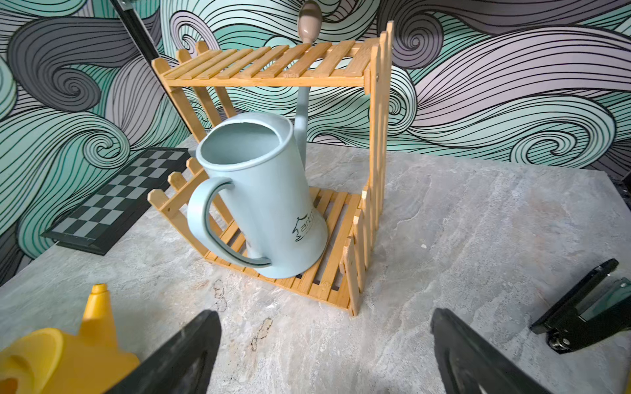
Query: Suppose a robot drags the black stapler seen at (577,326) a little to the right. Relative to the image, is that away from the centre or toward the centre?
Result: away from the centre
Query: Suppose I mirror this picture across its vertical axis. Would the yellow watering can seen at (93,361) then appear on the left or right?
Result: right
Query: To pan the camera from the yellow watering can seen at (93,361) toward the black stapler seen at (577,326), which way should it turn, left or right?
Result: right
